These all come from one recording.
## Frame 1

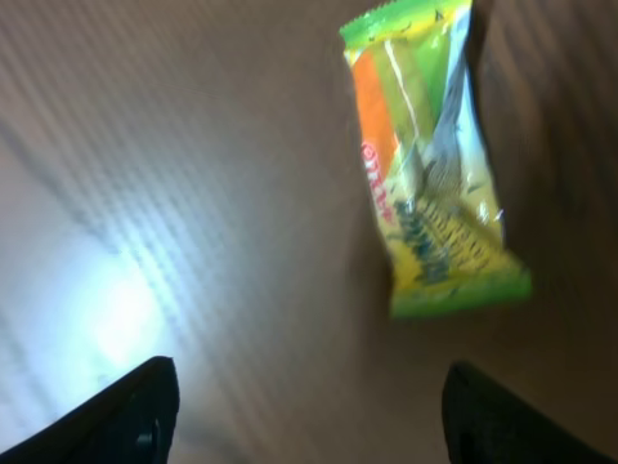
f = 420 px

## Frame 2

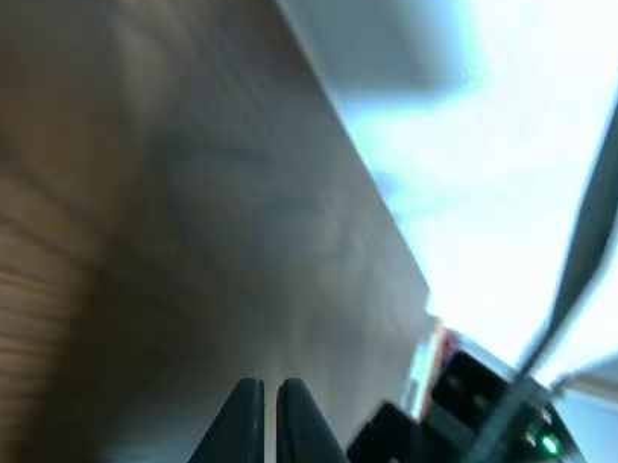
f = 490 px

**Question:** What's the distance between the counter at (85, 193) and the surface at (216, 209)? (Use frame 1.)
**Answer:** Around 6.1cm.

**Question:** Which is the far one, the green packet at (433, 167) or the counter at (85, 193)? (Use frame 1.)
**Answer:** Farther: the counter

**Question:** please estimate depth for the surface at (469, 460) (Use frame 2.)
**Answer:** Roughly 30.8cm.

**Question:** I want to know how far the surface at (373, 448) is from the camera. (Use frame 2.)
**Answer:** 32.6cm from the camera.

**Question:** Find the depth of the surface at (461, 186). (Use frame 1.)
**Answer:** Looks like 17.8cm.

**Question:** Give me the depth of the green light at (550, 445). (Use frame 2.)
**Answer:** Estimated at 35.2cm.

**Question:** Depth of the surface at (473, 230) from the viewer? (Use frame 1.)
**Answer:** The surface at (473, 230) sits about 15.6cm away.

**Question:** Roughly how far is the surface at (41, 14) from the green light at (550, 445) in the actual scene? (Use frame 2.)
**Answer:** Around 38.7cm.

